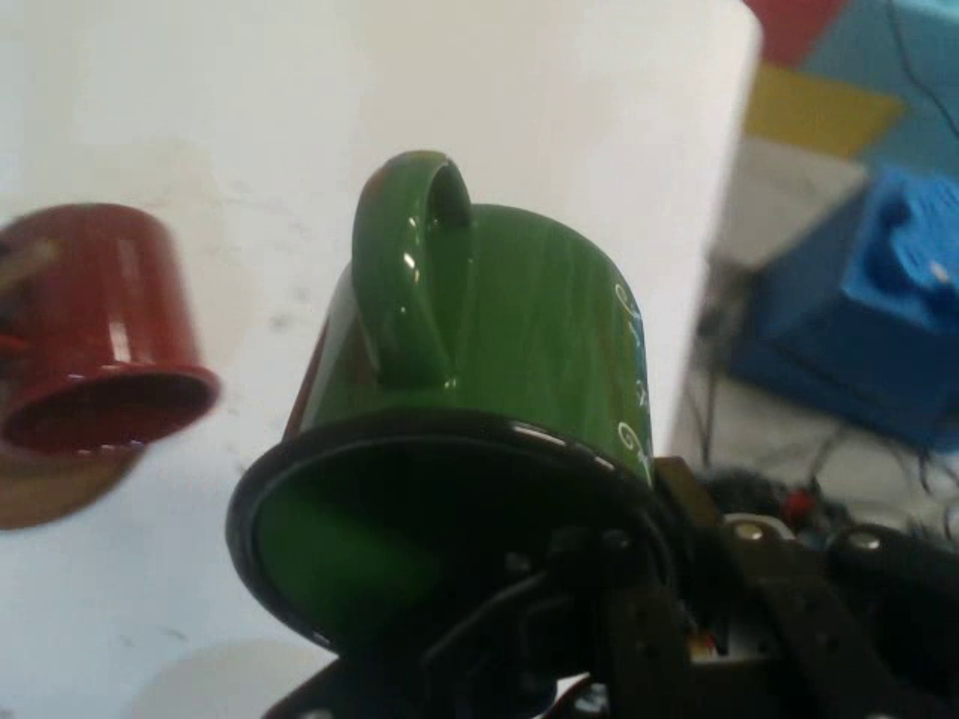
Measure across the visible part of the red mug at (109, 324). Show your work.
Real span ≈ 12.0 cm
Opposite edges: (109, 204), (109, 450)
Apparent span = 450 − 204 = 246 px
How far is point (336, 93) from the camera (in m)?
0.572
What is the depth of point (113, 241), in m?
0.414
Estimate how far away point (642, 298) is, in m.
0.558
